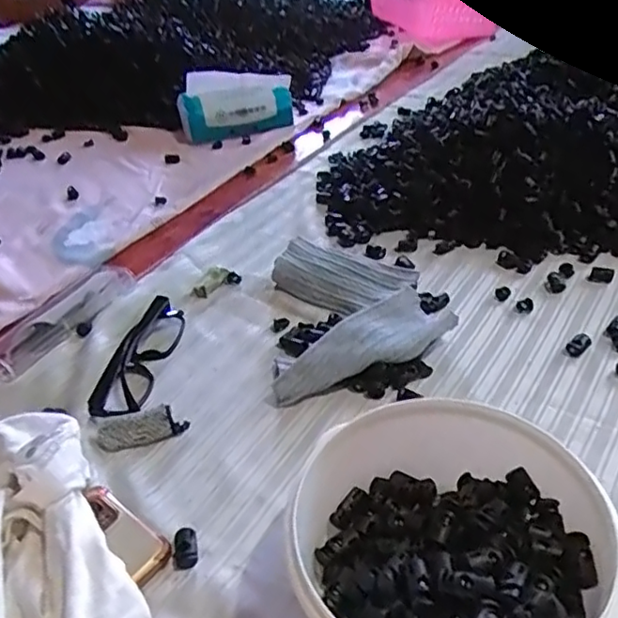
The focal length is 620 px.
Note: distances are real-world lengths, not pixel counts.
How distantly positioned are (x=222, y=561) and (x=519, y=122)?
1.754 feet

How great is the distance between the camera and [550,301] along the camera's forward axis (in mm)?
559

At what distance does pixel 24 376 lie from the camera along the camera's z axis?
0.543 m

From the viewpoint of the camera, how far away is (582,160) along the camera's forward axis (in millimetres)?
638

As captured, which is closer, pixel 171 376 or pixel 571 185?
pixel 171 376

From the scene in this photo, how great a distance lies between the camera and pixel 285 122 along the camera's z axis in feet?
3.083

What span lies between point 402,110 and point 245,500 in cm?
71.3

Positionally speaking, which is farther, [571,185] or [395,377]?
[571,185]

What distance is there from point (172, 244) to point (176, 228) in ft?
0.094

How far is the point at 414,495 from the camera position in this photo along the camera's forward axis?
0.386 meters

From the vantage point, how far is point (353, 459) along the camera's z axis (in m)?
0.378

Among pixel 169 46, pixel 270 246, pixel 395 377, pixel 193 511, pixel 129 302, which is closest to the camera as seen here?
pixel 193 511

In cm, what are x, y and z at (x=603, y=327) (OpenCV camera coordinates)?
(24.9, 1.5, 52.6)

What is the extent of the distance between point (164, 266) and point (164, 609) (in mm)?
381

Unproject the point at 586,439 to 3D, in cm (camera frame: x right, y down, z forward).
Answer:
(19.5, 9.1, 43.6)

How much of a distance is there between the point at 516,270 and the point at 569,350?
0.120m

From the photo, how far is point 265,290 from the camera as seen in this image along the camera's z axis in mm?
615

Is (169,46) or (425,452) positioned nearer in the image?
(425,452)

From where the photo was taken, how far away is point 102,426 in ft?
1.593

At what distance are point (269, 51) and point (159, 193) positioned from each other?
479 mm

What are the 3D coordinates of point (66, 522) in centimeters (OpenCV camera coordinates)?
(-14.3, 12.6, 36.6)

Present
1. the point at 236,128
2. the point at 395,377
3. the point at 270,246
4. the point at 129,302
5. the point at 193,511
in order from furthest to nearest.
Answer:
the point at 236,128 → the point at 270,246 → the point at 129,302 → the point at 395,377 → the point at 193,511

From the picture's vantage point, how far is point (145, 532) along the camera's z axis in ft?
1.315
